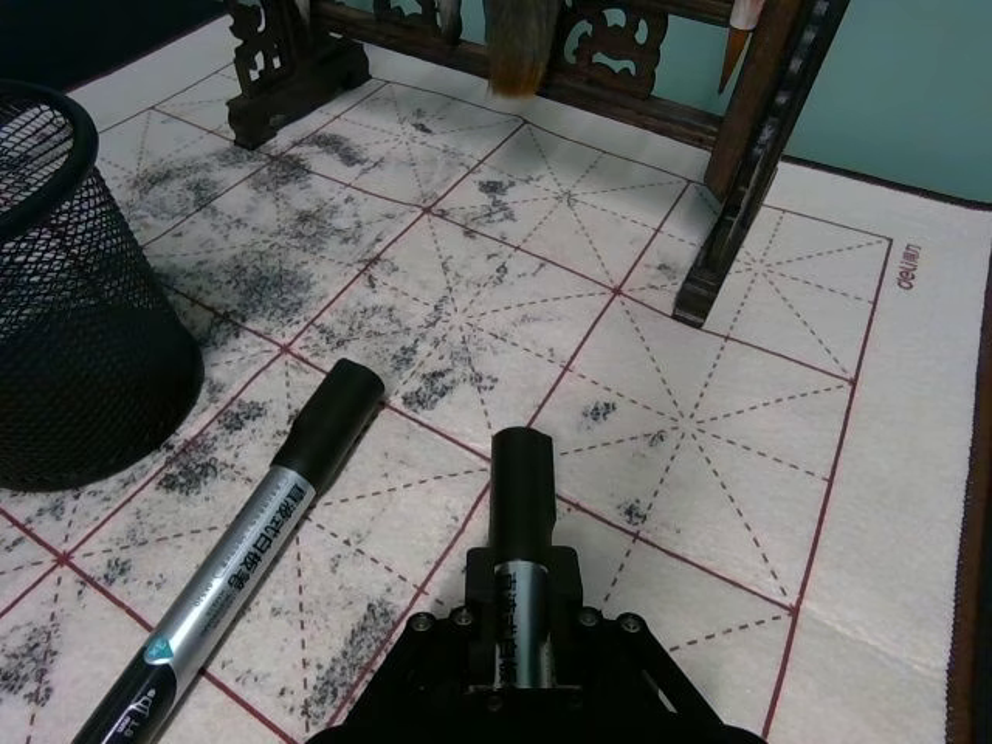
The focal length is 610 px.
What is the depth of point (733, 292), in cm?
26.9
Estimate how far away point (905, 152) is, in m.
0.321
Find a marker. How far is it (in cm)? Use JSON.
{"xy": [132, 712], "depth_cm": 15.2}
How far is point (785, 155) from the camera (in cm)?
33.8
